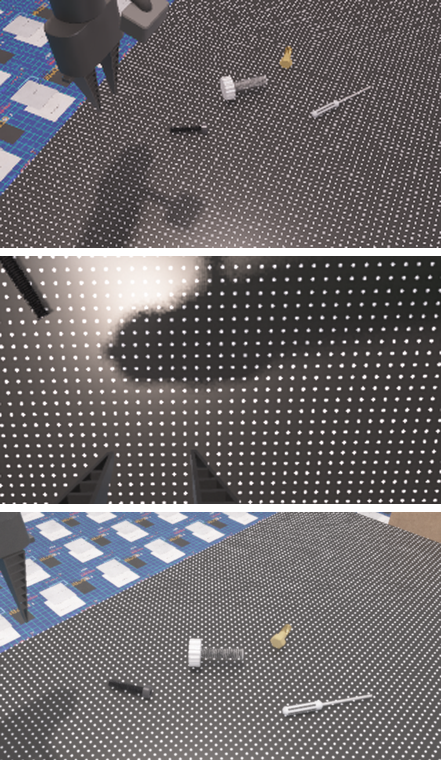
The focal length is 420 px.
Tell me which of the spot at pixel <436, 450> and the bolt seen at <13, 269> is more distant from the lens.
That would be the spot at pixel <436, 450>.
How far is the spot at pixel <111, 345> from the bolt seen at <13, 269> (inches)?
approx 3.0 inches
How far is the spot at pixel <167, 290> to the spot at pixel <312, 351> (inches)?
Close to 4.2 inches.
The spot at pixel <8, 321> — depth (inches)?
About 10.6 inches.
What's the camera's distance to the spot at pixel <312, 351> (inches)?
11.7 inches or so.
distance from camera to the spot at pixel <90, 395> (inches)?
I'd estimate 11.5 inches.
What's the depth of the spot at pixel <38, 264> in this frame (inches)?
The camera is 10.3 inches from the spot at pixel <38, 264>.
